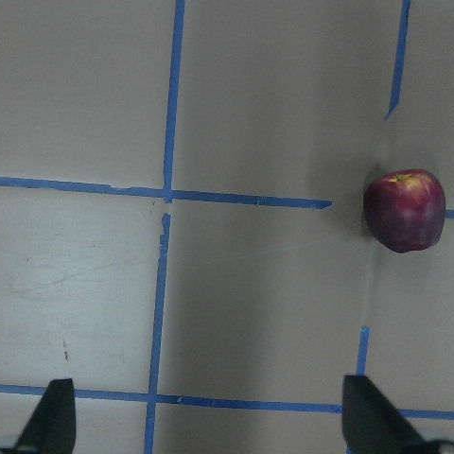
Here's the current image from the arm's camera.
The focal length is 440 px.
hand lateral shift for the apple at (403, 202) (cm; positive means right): 21.3
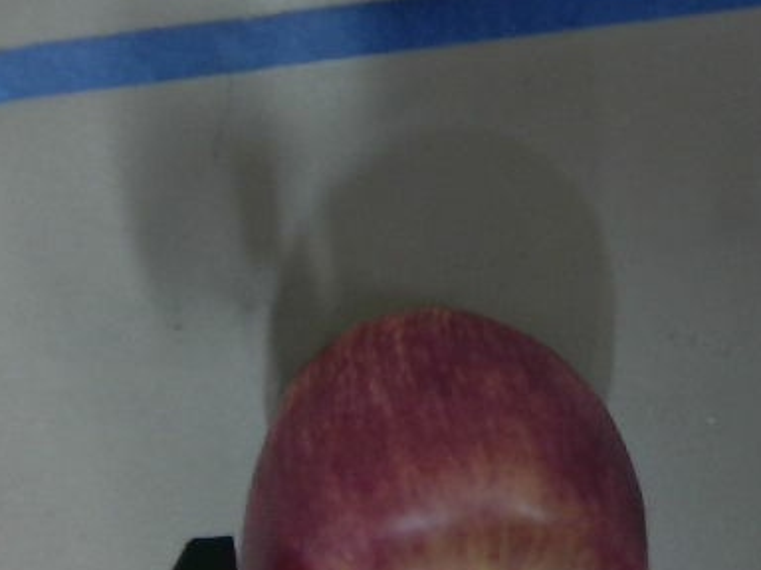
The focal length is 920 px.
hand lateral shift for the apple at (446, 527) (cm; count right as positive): -1.1
